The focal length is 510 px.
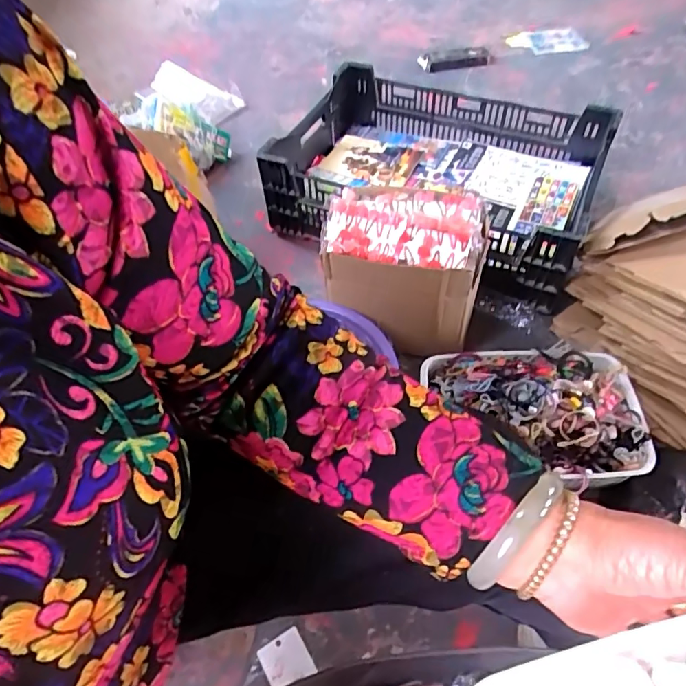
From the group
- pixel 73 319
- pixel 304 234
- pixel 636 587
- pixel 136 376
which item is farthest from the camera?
pixel 304 234

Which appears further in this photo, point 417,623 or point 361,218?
point 361,218

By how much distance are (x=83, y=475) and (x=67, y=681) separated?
9.2cm

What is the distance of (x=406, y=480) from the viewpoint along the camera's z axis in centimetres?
27.1

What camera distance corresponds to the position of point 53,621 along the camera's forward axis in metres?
0.197

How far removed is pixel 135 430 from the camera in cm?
22.1

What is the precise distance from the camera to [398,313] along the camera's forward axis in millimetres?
809

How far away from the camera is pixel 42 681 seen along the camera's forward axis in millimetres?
205

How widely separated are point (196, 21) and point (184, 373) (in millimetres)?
2270

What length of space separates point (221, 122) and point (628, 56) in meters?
1.152

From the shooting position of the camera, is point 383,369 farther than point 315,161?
No

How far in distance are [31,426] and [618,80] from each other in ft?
5.340

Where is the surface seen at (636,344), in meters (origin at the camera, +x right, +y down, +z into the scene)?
(0.438, 0.003, 0.761)

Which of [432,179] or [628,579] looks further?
[432,179]

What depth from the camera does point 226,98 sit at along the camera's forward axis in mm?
1496

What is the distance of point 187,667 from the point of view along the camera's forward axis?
65.0 cm

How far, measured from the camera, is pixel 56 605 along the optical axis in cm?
19.7

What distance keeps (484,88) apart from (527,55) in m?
0.159

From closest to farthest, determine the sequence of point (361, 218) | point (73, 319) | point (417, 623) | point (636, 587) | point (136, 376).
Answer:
point (73, 319), point (136, 376), point (636, 587), point (417, 623), point (361, 218)

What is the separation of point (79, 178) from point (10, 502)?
11.9 centimetres

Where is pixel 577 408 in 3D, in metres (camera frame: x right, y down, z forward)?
(0.312, 0.087, 0.679)

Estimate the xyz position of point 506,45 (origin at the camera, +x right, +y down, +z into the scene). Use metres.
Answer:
(0.478, -0.870, 1.490)

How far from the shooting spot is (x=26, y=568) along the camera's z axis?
0.609ft
